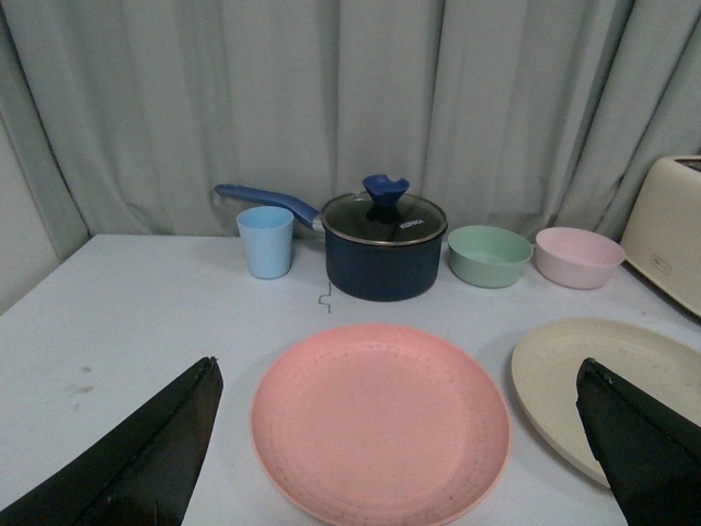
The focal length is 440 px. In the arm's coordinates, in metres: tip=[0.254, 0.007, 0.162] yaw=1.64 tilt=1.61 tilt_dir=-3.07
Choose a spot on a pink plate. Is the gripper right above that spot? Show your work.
Pink plate: pixel (382, 421)
Spot straight below the gripper: below the picture
Offset right in the picture ≈ 0.032 m
Offset up in the picture ≈ 0.217 m
Picture right, in the arm's axes = (cos(yaw), sin(yaw)) = (cos(1.64), sin(1.64)) = (-0.069, 0.998)
Picture up, in the arm's axes = (-sin(yaw), cos(yaw)) = (-0.998, -0.069)
Move = offset right × picture right + offset up × picture up = 0.032 × (-0.069, 0.998) + 0.217 × (-0.998, -0.069) = (-0.219, 0.017) m
Target = tip + move = (0.254, 0.007) + (-0.219, 0.017) = (0.035, 0.024) m
Length of the move = √((-0.219)² + 0.017²) = 0.220 m
Lined up (within 0.02 m)? 0.220 ≥ 0.02, so no
